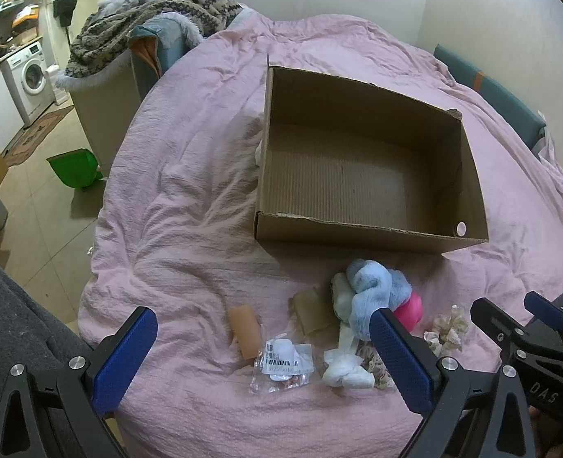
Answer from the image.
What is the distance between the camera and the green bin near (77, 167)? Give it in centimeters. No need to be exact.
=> Roughly 79 centimeters from the viewpoint.
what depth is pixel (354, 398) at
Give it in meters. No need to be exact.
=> Maybe 0.19 meters.
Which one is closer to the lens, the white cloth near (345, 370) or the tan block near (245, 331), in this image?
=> I'd say the white cloth.
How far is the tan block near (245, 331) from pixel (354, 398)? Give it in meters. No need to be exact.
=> Looks like 0.13 meters.
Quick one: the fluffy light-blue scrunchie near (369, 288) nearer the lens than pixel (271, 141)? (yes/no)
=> Yes.
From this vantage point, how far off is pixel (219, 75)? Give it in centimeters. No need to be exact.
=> Somewhere near 50 centimeters.
